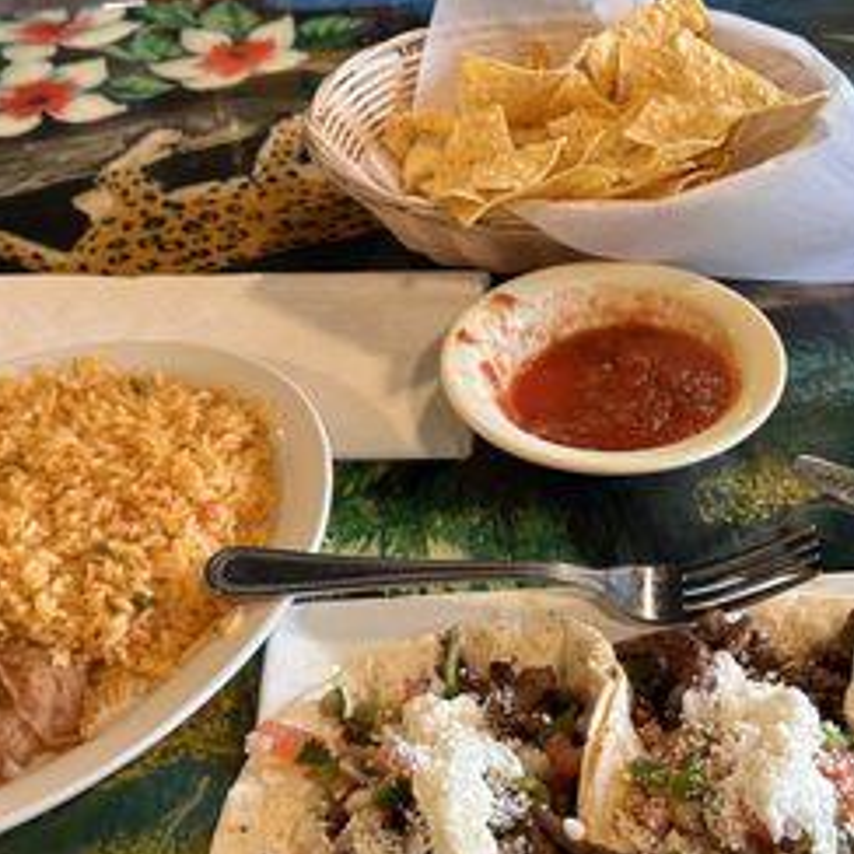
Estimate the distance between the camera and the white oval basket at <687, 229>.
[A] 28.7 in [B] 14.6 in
A
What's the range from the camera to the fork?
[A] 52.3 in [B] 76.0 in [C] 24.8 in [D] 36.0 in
C
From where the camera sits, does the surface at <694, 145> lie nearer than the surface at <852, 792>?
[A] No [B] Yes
A
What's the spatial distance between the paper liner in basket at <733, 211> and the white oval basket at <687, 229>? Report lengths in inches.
0.7 in
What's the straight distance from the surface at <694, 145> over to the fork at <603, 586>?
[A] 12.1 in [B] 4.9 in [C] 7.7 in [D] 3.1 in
C
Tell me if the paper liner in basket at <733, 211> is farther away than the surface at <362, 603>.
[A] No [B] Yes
B
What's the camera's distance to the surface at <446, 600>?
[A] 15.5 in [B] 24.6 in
B
